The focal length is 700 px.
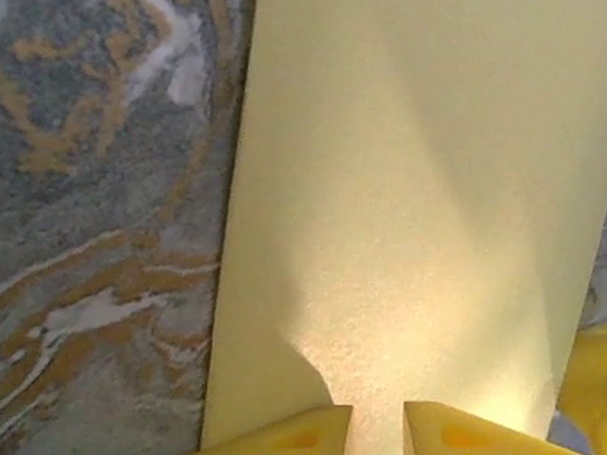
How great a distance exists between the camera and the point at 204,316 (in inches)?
2.89

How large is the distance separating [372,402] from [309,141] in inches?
1.67

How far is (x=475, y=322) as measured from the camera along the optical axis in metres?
0.115

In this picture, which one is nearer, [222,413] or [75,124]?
[75,124]

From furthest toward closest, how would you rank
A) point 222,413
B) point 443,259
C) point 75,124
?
point 443,259 → point 222,413 → point 75,124

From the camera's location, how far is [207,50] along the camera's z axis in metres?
0.062

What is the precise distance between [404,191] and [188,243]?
0.032m

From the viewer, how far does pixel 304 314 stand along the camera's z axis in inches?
3.26

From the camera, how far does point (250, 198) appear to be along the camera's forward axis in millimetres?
71

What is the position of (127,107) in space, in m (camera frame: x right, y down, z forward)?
(-0.014, -0.010, 0.058)

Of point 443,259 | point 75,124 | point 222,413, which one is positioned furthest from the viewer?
point 443,259

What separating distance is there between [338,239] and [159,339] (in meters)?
0.024

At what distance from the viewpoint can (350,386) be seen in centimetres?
9.4

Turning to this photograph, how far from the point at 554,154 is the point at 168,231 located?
0.077 metres

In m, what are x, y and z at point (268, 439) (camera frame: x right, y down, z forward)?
(-0.004, 0.024, 0.081)

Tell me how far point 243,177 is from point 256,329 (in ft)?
0.059

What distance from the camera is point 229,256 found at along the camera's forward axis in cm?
7.2

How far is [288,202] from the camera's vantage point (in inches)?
2.94

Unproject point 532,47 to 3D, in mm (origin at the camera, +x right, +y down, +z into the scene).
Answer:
(34, -27, 101)

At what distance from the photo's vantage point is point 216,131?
6.6cm

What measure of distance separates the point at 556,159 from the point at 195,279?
0.075 m

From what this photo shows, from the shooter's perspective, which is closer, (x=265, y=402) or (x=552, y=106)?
(x=265, y=402)
